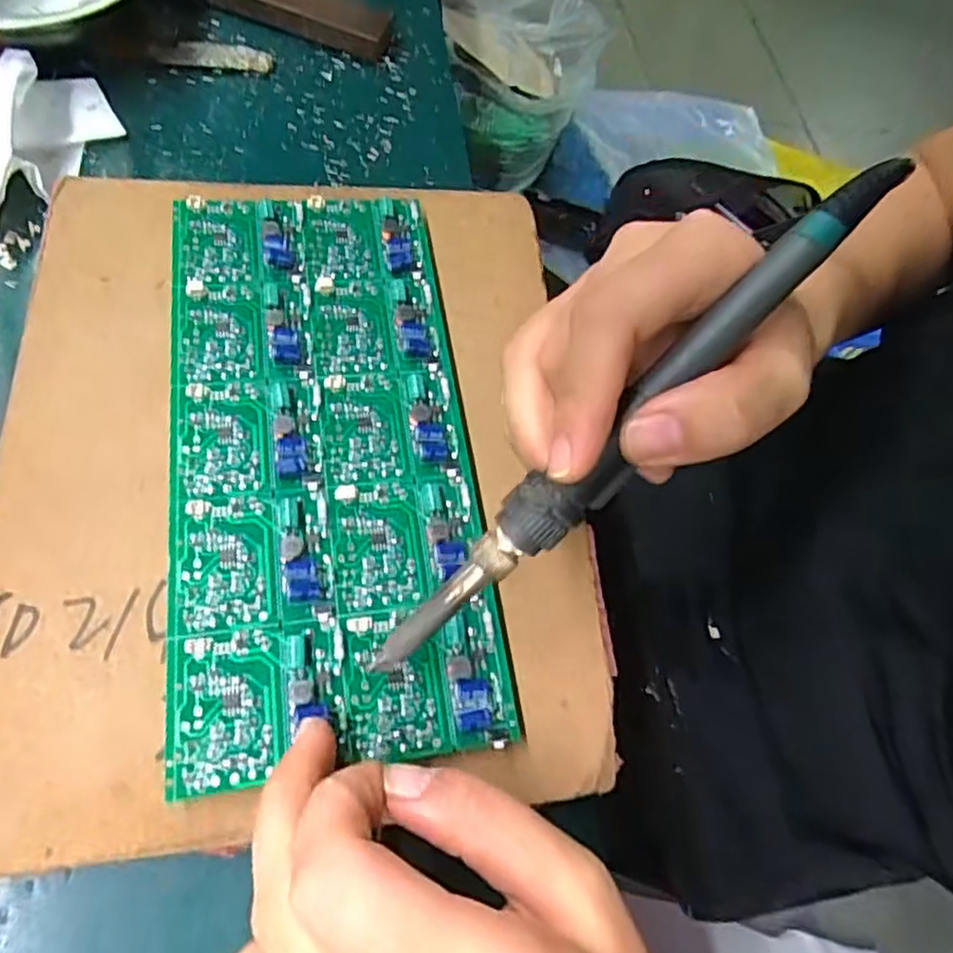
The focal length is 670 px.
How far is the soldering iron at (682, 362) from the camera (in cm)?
18.3
